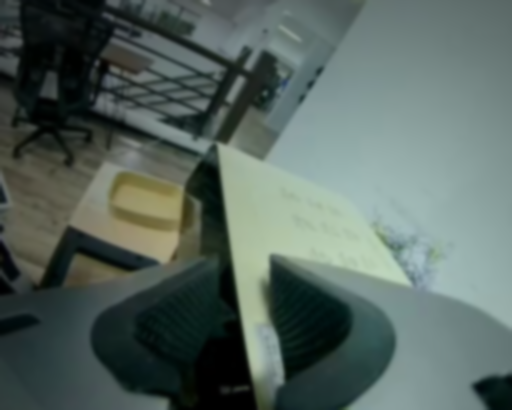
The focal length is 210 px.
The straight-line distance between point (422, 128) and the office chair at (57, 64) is 1.606 meters.
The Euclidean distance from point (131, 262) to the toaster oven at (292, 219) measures 0.311 meters.
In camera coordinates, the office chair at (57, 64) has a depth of 0.717 meters.
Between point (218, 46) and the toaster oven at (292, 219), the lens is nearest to the toaster oven at (292, 219).
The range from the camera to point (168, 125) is 2.088 meters.
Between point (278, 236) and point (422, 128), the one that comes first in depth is point (278, 236).
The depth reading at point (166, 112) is 2.041 meters.
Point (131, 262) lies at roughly 0.338 meters from the camera.
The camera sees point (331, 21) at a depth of 2.989 meters.
